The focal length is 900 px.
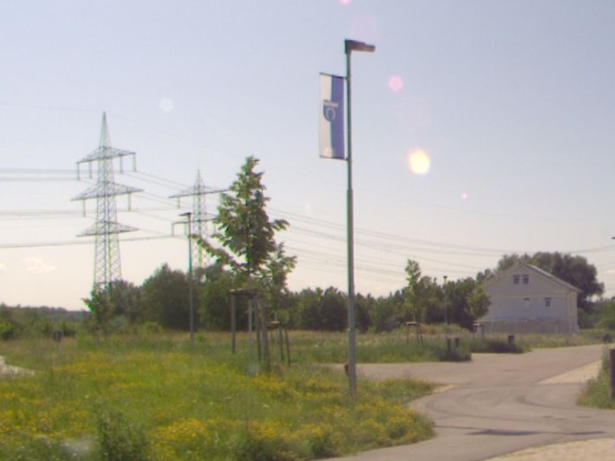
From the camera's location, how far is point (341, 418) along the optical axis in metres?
13.1

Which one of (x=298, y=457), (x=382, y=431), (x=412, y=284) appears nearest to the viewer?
(x=298, y=457)

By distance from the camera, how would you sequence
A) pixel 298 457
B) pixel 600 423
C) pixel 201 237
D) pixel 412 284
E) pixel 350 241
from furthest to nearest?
pixel 412 284
pixel 201 237
pixel 350 241
pixel 600 423
pixel 298 457

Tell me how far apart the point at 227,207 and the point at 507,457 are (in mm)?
11457

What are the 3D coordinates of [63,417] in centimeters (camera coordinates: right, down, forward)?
(-273, 211, 1126)

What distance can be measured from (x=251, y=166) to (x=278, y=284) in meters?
10.5

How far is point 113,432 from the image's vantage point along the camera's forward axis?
29.2 ft

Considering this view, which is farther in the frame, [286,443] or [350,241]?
[350,241]

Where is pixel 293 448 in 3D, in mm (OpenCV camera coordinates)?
(-161, 2397, 10461)

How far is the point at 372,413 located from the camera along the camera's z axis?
13.8 meters

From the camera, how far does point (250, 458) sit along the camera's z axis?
9921 mm

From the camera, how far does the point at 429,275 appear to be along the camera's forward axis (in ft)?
146

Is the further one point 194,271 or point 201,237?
point 194,271

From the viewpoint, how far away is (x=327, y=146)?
17.0 m

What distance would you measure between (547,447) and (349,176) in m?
7.68

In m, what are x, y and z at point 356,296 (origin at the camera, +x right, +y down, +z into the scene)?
(0.90, 1.17, 16.92)

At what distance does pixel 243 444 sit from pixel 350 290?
22.8ft

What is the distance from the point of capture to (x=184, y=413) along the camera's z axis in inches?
483

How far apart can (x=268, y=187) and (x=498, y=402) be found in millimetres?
6608

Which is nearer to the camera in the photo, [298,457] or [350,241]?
[298,457]

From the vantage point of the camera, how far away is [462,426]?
1422 cm

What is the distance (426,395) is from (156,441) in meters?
14.2

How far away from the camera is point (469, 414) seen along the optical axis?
16.6 metres
